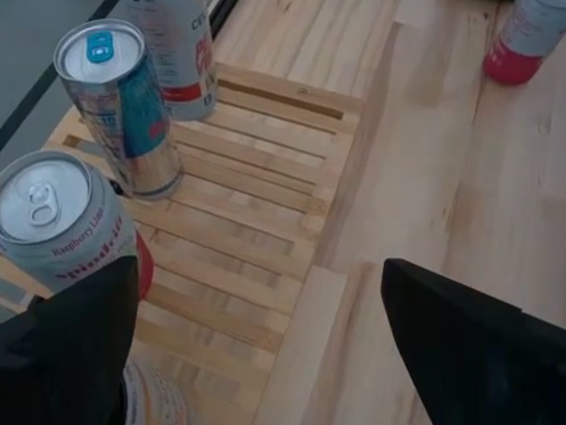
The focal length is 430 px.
If this image were split down the middle into two tiles, which tile would lack the blue can at (125, 102), left or right?
Right.
Suppose the pink-and-white can at (64, 231) and the white can at (170, 24) switched positions. On which side of the white can at (170, 24) would the pink-and-white can at (64, 231) then be, right or left?
Right.
Plotting raw top-origin pixel (x, y) centers on a standard y-up chart, which point sits nearer the chart's top, the pink-and-white can at (64, 231) or the blue can at (125, 102)?
The pink-and-white can.
If a robot mixed up left and right and fetched what it thought was the left one of the white can at (170, 24) and the pink-and-white can at (64, 231) in this image, which would it bring, the pink-and-white can at (64, 231) or the white can at (170, 24)?
The white can.
From the camera's perspective, if the gripper moves sideways to knock the blue can at (125, 102) aside, is the gripper side farthest from the blue can at (125, 102) its right or left?
Right.
